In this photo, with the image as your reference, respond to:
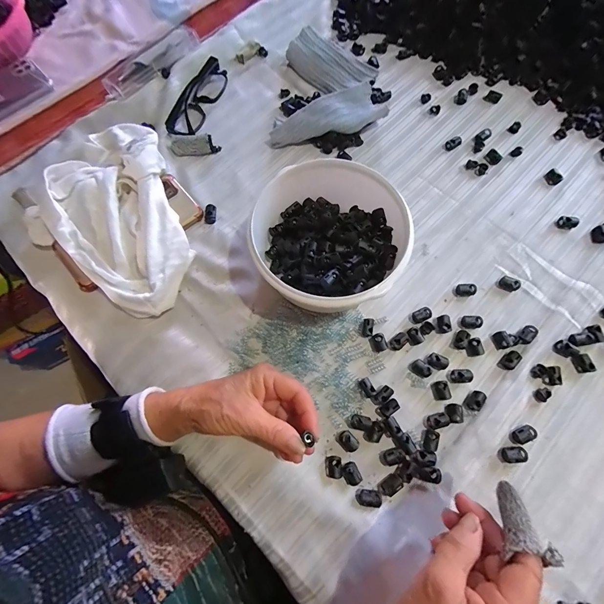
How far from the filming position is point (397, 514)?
0.980 ft

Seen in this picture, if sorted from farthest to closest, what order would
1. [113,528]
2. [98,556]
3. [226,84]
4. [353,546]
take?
[226,84]
[353,546]
[113,528]
[98,556]

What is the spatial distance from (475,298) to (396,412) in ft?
0.530

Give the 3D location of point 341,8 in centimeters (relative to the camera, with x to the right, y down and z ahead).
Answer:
(6.5, -48.0, 51.7)

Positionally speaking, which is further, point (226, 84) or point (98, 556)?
point (226, 84)

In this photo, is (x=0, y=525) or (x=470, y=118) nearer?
(x=0, y=525)

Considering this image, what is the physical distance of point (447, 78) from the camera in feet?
1.544

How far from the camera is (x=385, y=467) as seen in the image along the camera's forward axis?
0.316 meters

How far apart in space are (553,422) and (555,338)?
88 millimetres

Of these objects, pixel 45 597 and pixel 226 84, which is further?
pixel 226 84

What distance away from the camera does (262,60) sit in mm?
513

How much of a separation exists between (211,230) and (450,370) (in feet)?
1.085

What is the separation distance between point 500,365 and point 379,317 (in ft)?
0.451

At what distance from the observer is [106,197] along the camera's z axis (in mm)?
375

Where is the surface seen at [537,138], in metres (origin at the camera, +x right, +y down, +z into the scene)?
(0.324, -0.226, 0.437)

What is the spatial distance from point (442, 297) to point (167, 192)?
0.367 m

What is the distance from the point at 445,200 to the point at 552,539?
372mm

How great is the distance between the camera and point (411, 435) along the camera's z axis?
325 mm

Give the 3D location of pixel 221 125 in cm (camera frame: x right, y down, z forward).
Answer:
(-11.7, -25.7, 46.1)

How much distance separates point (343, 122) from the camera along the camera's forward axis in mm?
423

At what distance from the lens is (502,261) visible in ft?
1.248

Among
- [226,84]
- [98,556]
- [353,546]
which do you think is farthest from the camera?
[226,84]

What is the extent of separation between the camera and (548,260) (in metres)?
0.384
